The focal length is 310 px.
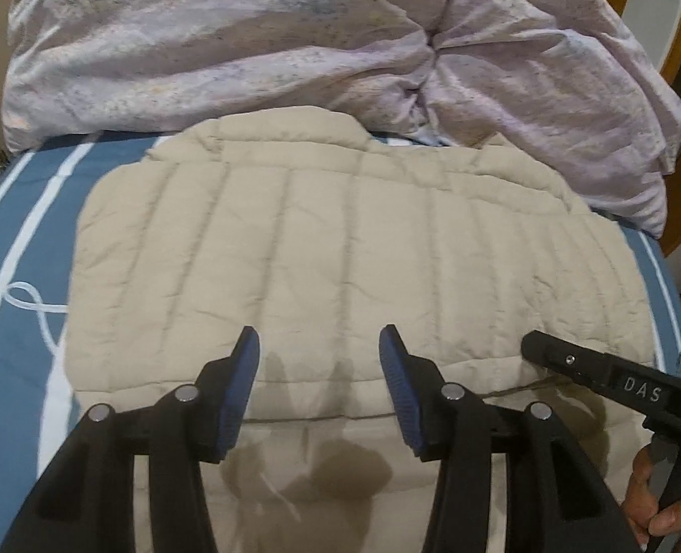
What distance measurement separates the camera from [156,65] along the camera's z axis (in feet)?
0.776

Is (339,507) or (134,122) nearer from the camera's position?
(339,507)

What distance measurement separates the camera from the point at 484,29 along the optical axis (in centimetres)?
23.5

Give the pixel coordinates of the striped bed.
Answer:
(10, 252)

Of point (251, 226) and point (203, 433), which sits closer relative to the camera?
point (203, 433)

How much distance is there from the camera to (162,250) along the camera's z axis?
7.42 inches

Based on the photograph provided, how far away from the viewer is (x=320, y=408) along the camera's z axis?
154 millimetres

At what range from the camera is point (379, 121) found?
30.9 cm

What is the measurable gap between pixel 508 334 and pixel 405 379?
0.476ft

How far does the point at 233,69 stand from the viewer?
0.845 feet

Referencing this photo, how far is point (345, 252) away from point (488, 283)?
110mm

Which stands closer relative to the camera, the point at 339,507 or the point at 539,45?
the point at 339,507

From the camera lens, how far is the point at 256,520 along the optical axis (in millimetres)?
117

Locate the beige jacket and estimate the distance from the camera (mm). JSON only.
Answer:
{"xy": [322, 252], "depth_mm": 208}

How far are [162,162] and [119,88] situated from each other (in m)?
0.158

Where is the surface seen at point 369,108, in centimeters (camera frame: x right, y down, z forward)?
(3.3, -17.7, 29.6)

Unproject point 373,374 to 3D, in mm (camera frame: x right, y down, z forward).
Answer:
(19, 55, 169)

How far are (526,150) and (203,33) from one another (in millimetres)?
394

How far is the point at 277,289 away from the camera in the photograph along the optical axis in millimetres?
190
